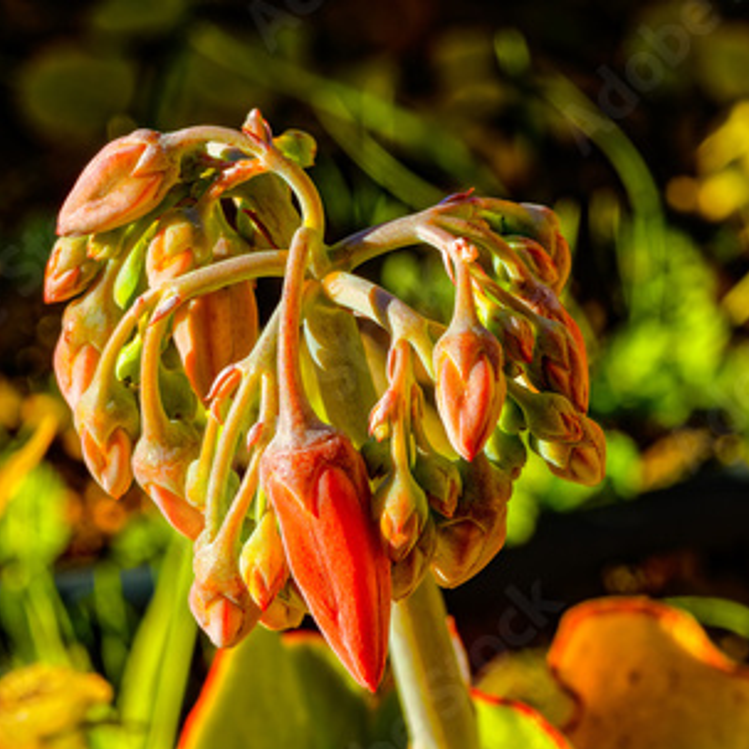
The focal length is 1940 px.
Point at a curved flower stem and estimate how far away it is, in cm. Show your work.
Position in the image: (292, 339)
Edges: (290, 431), (300, 228)
Size in the image = √((300 − 290)² + (431 − 228)²) = 203 px
Real size ≈ 2.2 cm
Distance = focal length × real size / size in the image = 1940 × 2.2 / 203 = 21.0 cm
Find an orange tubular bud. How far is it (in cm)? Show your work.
Position in the image: (332, 545)
Edges: (302, 436), (374, 690)
Size in the image = √((374 − 302)² + (690 − 436)²) = 264 px
Real size ≈ 2.9 cm
Distance = focal length × real size / size in the image = 1940 × 2.9 / 264 = 21.3 cm
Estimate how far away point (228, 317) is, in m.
0.24
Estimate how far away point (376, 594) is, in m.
0.21
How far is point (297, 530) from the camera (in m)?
0.21
